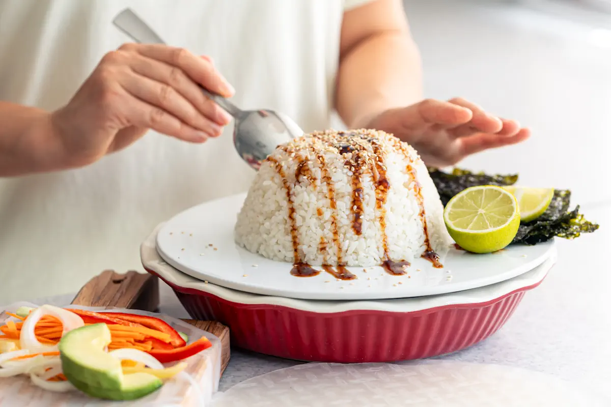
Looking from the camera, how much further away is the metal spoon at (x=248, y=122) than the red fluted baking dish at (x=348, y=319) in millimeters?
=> 207 millimeters.
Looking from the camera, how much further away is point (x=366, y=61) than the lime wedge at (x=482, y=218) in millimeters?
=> 355 millimeters.
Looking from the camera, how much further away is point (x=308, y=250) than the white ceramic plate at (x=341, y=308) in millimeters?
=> 85 millimeters.
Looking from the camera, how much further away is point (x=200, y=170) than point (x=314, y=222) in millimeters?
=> 325 millimeters.
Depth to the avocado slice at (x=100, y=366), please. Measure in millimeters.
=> 507 millimeters.
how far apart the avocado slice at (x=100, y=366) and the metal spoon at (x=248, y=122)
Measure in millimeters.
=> 317 millimeters.
